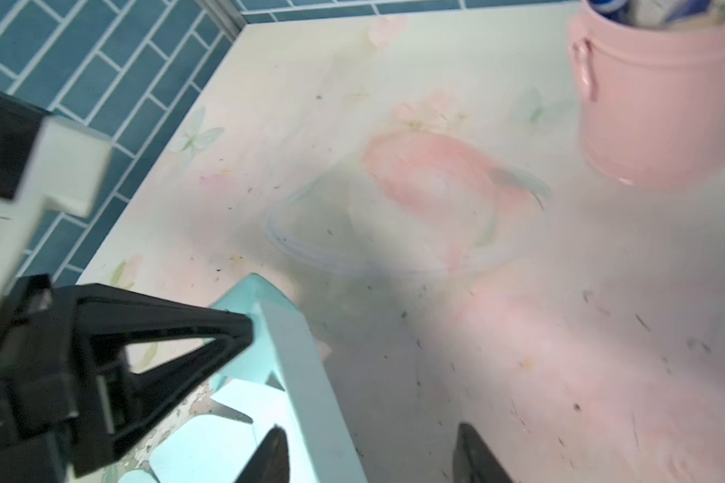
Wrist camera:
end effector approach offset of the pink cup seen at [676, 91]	5.0 in.
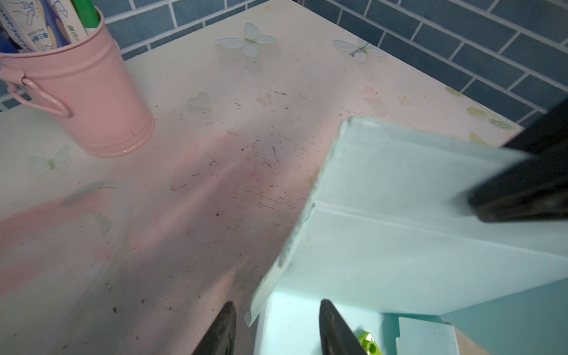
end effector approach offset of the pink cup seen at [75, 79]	5.7 in.
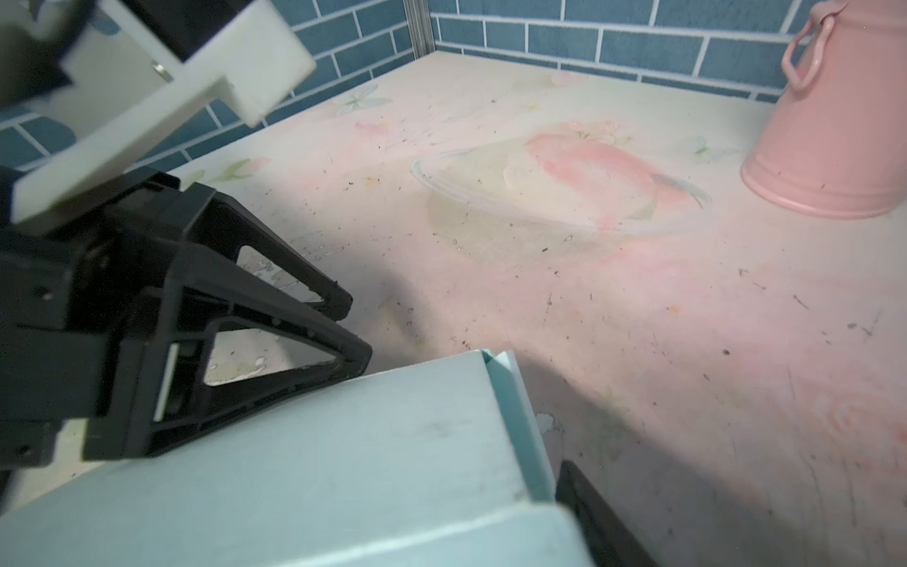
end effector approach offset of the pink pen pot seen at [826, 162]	6.2 in.
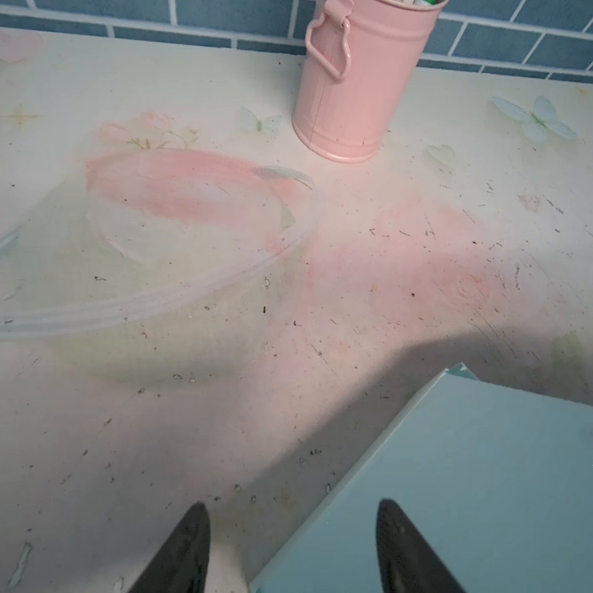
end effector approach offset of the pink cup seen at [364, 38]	9.3 in.
